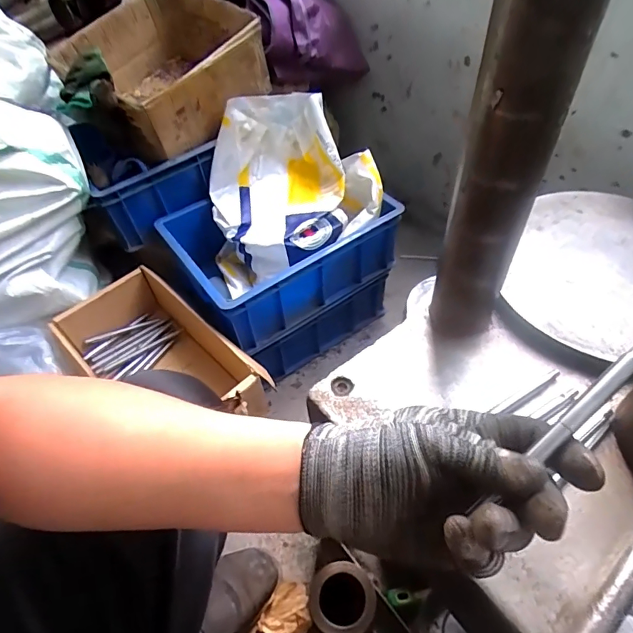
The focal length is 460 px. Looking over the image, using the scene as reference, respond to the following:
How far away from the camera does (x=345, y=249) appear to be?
2.747ft

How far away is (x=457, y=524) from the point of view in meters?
0.241

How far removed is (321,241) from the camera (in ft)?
2.858

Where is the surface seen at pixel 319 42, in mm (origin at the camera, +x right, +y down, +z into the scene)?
(5, -586, 990)

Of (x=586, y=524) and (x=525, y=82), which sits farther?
(x=586, y=524)

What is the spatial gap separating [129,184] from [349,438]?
0.726 metres

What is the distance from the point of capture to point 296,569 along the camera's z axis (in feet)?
2.437

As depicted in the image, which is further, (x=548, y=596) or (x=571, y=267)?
(x=571, y=267)

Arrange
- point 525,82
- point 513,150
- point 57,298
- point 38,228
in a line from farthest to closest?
point 57,298, point 38,228, point 513,150, point 525,82

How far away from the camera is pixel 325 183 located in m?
0.926

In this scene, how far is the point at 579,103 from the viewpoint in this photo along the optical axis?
80.2 centimetres

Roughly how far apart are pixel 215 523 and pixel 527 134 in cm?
33.7

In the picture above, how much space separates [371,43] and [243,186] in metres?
0.524

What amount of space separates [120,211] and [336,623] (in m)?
0.751

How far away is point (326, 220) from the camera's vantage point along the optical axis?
2.889 ft

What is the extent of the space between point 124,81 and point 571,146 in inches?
35.34

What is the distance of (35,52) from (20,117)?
159mm

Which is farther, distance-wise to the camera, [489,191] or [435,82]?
[435,82]

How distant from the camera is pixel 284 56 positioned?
0.931 m

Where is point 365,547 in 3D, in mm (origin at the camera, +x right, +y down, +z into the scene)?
(29, 137, 274)

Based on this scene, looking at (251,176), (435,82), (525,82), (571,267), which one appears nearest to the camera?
(525,82)

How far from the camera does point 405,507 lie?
26.0cm

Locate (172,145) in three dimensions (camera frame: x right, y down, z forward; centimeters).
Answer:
(-26.1, -31.1, 84.0)
